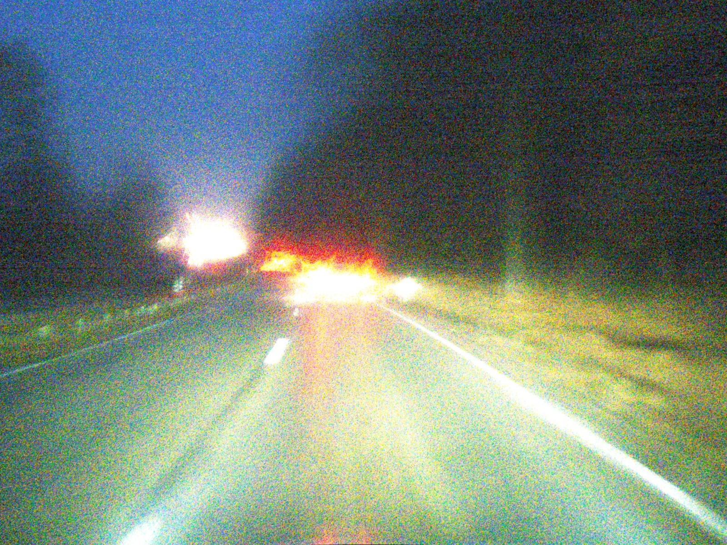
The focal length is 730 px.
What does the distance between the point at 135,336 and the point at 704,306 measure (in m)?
13.0

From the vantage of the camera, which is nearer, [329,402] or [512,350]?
[329,402]

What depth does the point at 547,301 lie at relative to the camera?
22361 millimetres

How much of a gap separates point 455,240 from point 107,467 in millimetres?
34756

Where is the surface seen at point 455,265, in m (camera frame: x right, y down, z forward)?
(5.17, -0.39, 41.24)

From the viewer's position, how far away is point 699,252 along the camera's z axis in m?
14.3

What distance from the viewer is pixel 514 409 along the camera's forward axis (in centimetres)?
821

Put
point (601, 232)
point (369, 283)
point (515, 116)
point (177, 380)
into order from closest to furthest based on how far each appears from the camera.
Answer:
point (177, 380), point (601, 232), point (515, 116), point (369, 283)

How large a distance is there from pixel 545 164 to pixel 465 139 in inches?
163

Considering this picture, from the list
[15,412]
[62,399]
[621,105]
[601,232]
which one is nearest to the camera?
[15,412]

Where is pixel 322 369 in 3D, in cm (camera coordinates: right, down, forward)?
(-65, 149, 1174)

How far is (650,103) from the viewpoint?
16.6 meters

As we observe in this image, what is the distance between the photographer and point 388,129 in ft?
124

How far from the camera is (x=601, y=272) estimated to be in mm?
19724

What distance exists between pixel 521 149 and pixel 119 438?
63.5 feet

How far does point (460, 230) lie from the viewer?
38.9 meters

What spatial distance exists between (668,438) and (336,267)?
21.8 metres

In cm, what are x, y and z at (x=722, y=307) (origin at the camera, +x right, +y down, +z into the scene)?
(754, 70, 1542)

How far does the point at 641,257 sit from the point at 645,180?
230 cm

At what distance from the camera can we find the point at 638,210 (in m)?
17.0

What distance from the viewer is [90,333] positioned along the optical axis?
58.3ft

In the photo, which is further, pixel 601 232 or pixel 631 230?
pixel 601 232

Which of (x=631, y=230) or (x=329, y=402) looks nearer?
(x=329, y=402)
